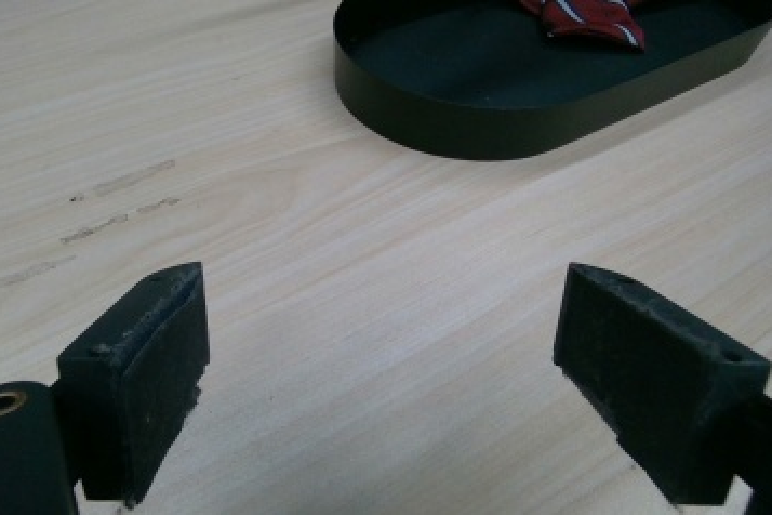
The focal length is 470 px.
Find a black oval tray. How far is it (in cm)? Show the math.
Pixel: (476, 89)
Edge pixels: (336, 80), (712, 80)
Size in pixels = 712 − 336 = 376 px
Actual size ≈ 22.4 cm
Distance = focal length × actual size ÷ size in pixels = 470 × 22.4 ÷ 376 = 28.0 cm
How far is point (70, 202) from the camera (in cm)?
22.6
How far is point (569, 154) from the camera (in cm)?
24.4
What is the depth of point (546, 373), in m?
0.17
